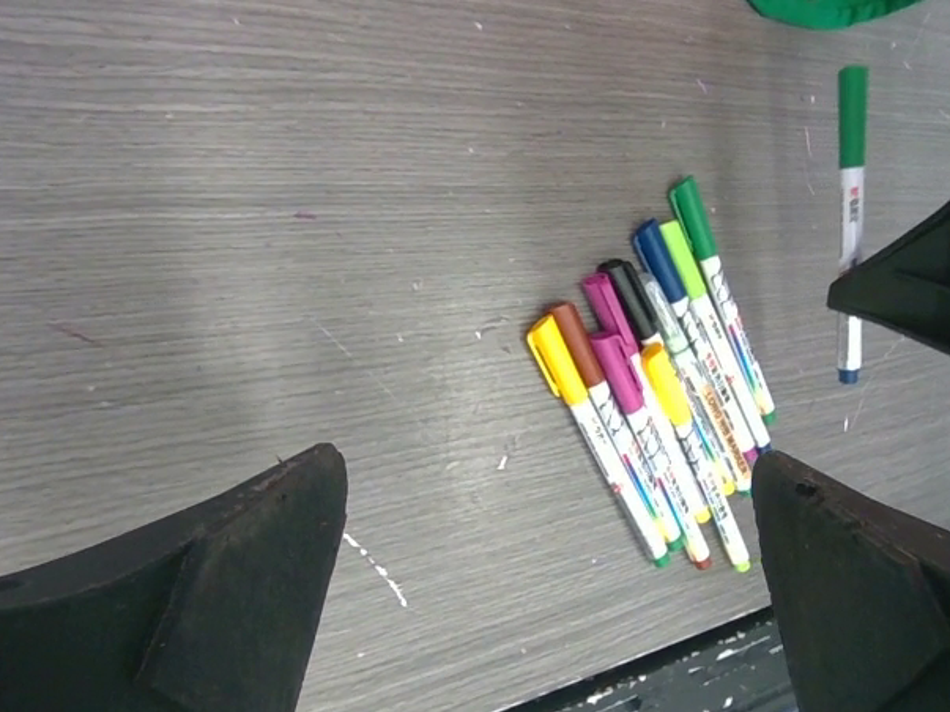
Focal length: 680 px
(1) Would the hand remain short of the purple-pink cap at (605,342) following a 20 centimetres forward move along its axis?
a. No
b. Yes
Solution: a
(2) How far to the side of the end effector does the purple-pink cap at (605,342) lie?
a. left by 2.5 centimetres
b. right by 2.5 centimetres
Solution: b
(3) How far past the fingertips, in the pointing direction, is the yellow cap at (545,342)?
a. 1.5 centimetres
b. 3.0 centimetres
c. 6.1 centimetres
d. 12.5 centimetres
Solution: d
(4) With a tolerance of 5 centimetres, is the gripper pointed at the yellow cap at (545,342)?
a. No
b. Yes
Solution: a
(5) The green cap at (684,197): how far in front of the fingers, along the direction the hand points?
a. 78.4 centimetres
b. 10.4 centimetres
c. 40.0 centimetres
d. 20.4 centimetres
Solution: d
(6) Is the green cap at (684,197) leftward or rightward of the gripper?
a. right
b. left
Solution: a
